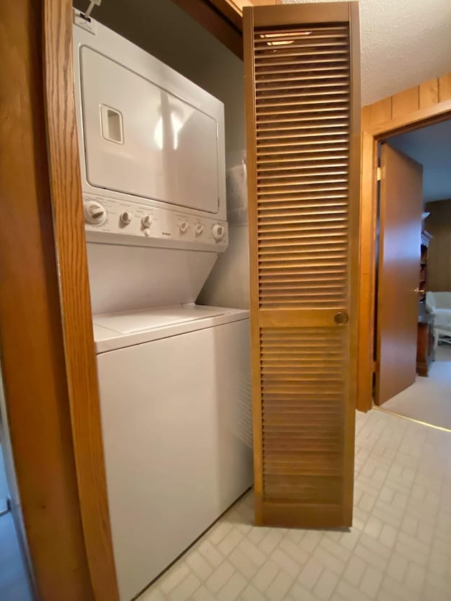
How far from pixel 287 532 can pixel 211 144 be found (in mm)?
1820

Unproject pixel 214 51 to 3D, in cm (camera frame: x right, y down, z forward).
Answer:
(-6, -142, 149)

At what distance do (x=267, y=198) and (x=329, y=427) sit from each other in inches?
39.3

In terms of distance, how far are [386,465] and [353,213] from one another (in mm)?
1500

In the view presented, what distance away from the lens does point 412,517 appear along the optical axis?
123 cm

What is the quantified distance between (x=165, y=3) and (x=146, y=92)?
693 millimetres

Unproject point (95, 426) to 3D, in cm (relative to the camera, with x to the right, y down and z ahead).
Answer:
(-38, 37, 78)

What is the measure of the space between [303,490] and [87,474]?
934 millimetres

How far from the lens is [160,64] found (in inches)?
40.1

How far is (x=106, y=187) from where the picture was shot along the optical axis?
88 centimetres

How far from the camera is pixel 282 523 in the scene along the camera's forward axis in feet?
4.00

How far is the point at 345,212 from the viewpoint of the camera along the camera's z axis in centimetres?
102

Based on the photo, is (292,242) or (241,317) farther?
(241,317)

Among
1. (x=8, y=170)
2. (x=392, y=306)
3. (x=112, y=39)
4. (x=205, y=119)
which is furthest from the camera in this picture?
(x=392, y=306)

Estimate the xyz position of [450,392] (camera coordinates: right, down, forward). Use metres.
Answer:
(2.11, 0.87, 2.48)

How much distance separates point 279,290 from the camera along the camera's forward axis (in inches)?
42.6

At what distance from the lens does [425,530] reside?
1.17m

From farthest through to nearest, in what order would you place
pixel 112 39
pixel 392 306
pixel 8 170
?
pixel 392 306 → pixel 112 39 → pixel 8 170

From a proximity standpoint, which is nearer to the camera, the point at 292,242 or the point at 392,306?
the point at 292,242

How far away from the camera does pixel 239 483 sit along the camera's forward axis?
53.0 inches

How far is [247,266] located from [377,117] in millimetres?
1592

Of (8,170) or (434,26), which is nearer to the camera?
(8,170)

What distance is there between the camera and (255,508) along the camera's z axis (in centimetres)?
122
